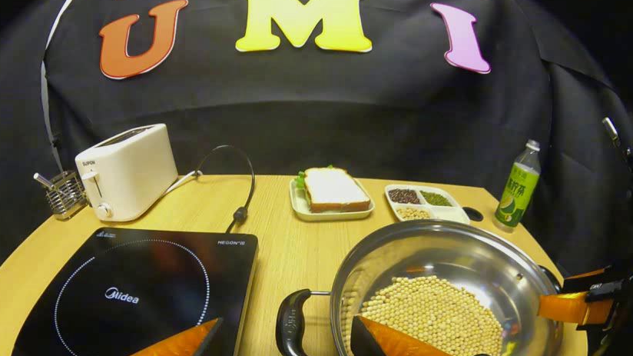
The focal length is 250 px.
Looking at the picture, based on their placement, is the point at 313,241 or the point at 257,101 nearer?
the point at 313,241

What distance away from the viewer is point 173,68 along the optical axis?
0.50 metres

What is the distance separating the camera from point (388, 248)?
0.24m

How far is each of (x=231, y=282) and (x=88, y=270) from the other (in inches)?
7.61

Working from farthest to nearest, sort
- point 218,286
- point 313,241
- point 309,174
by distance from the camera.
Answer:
1. point 309,174
2. point 313,241
3. point 218,286

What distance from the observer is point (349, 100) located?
572 mm

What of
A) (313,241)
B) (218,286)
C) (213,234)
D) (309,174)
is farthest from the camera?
(309,174)

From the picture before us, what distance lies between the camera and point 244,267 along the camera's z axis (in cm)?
22.4

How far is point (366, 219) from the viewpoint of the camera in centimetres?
40.1

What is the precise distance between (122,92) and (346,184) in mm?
671

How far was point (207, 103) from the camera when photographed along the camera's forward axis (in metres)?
0.55

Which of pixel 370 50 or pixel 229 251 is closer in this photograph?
pixel 229 251

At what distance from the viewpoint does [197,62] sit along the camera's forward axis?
51.0 centimetres

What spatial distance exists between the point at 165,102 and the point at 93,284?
541 millimetres

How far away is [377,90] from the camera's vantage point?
56.6 cm

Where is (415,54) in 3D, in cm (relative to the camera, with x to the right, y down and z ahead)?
(26.0, -37.5, 52.8)

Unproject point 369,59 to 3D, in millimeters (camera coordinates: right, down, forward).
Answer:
(135, -340, 538)

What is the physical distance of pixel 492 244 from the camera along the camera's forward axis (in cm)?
23.5

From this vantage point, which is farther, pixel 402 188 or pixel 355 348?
pixel 402 188

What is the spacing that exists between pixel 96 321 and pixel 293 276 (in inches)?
9.28

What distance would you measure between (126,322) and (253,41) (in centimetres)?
65.1

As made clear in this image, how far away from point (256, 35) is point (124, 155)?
0.44 m

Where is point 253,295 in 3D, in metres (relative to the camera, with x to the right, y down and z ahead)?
(-0.069, 0.147, 0.236)
